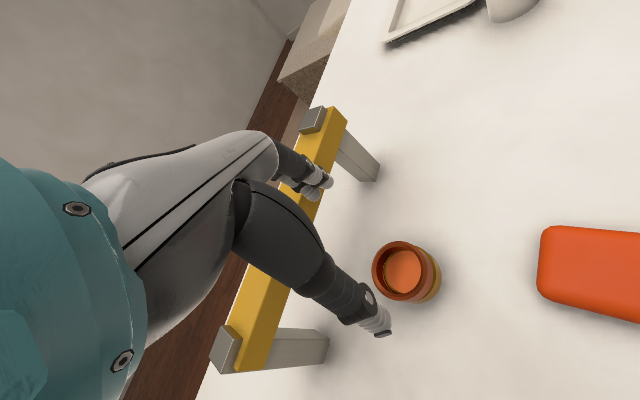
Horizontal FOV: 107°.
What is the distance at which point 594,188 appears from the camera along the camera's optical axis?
20.1cm

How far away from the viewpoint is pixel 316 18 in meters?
2.066

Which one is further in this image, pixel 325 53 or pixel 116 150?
pixel 116 150

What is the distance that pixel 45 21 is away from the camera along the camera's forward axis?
1.949m

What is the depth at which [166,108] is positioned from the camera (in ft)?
8.425

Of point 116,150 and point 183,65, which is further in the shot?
point 183,65

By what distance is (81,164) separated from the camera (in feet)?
7.025

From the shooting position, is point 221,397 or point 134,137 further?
point 134,137

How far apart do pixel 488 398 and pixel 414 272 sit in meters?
0.109

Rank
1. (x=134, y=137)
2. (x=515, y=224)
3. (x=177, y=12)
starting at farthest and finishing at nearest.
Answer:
1. (x=177, y=12)
2. (x=134, y=137)
3. (x=515, y=224)

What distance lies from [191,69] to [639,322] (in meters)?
3.433

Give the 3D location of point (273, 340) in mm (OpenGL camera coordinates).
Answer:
(-47, -141, -240)

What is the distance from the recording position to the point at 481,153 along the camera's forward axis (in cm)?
27.2

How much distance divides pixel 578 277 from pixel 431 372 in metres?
0.143

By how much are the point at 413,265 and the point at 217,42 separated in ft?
11.696

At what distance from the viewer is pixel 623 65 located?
221 millimetres

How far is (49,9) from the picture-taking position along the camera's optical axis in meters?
1.960

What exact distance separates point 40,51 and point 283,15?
2.545 metres

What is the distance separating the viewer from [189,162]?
2.86 inches

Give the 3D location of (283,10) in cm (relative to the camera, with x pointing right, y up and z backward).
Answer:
(-48.3, 250.8, -315.9)

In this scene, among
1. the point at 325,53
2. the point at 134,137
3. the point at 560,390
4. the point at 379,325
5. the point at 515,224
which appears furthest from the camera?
the point at 134,137

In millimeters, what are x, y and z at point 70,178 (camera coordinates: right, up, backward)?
(-2194, 189, -2099)

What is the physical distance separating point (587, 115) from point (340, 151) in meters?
0.238
